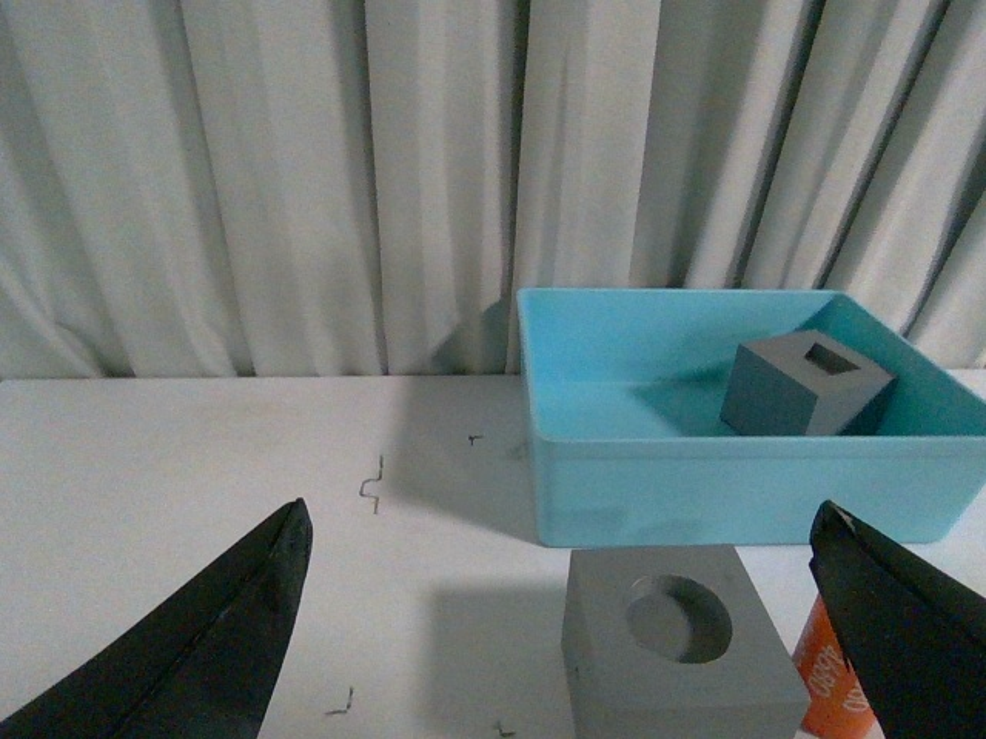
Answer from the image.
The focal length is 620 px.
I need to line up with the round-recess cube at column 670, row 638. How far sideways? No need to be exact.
right 8 centimetres

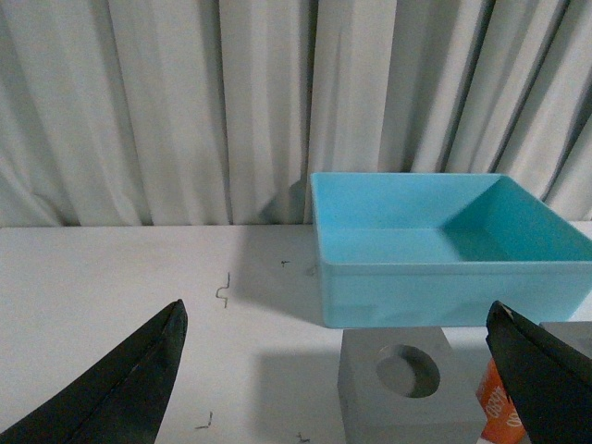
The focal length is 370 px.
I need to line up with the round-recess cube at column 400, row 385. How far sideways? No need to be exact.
right 8 centimetres

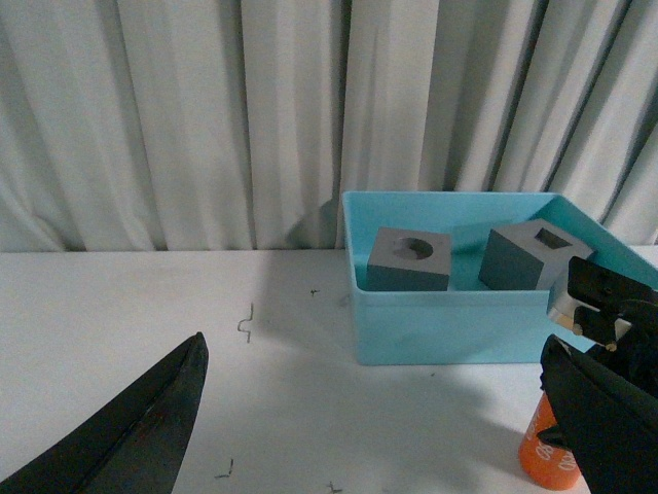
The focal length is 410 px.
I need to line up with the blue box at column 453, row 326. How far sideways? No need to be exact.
right 11 centimetres

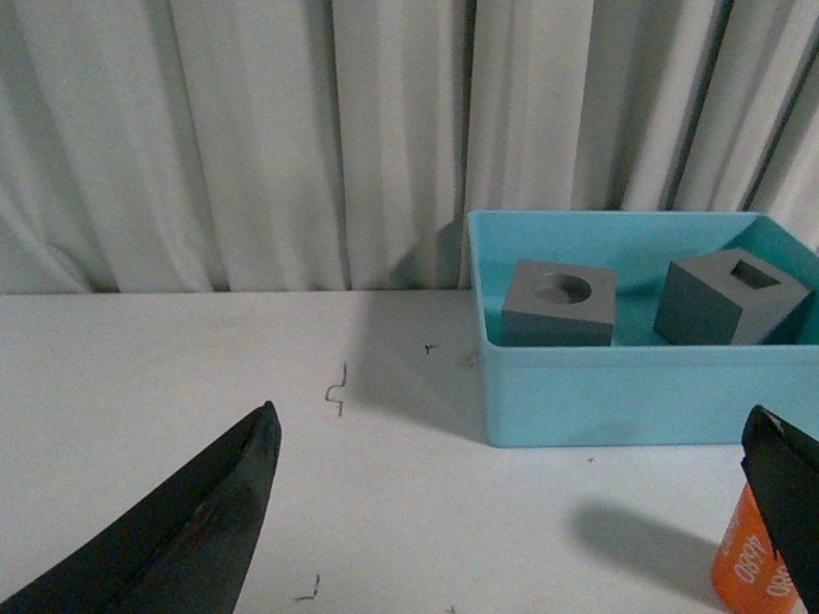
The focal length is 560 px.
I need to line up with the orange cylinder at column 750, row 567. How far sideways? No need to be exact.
right 16 centimetres

